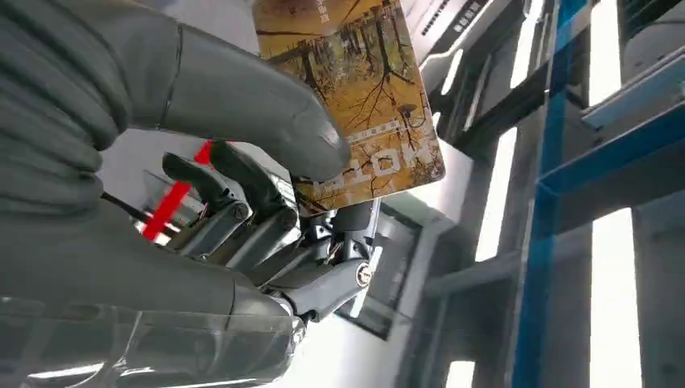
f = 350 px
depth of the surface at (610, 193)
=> 2.11 metres
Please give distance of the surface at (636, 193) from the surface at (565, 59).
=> 1.67 metres
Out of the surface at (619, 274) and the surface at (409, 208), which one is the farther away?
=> The surface at (409, 208)
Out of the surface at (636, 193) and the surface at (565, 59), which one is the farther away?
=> The surface at (565, 59)
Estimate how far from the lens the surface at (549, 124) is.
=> 2.68 metres
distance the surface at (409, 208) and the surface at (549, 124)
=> 1.50 metres
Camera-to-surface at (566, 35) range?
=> 3.25 metres
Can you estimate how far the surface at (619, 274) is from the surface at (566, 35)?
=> 2.59 metres
